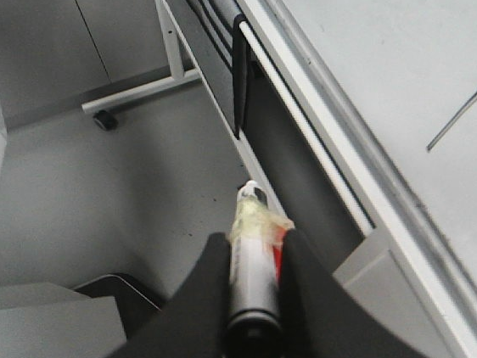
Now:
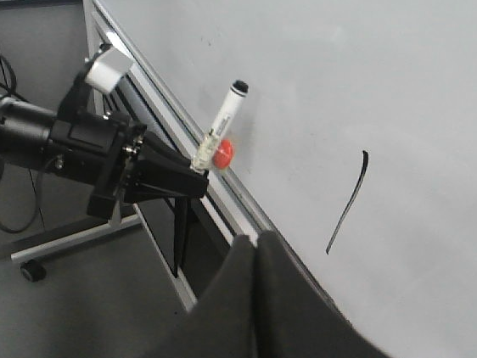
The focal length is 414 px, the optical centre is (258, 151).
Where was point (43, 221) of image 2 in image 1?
[108, 73]
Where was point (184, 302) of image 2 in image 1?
[246, 164]
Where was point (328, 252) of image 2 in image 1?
[429, 150]
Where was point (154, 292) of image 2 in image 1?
[220, 145]
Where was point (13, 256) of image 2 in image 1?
[83, 106]
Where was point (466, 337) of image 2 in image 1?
out of view
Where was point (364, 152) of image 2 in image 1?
out of view
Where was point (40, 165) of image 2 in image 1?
moved
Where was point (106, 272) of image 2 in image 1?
[173, 124]
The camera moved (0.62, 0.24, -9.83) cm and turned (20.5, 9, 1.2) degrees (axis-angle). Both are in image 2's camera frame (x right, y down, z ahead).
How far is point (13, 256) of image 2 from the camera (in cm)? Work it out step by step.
In image 1: (83, 106)
Lens distortion: small
Corrected for the turn = (83, 106) rotated by (-20.5, -9, -1.2) degrees = (-6, 264)
Shift in x = -6 - 13 = -19 px
Pixels from centre = -6 - 258 = -264 px
Depth = (focal length · move right - pixels from centre · move ahead) / shift = (414 · 0.62 - (-264) · (-9.83)) / (-19) = (256.68 - 2595.12) / (-19) = -2338.44 / (-19) = 123.1 cm
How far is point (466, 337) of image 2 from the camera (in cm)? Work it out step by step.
In image 1: out of view, so can't triangulate
Depth by eye ≈ 24.8 cm
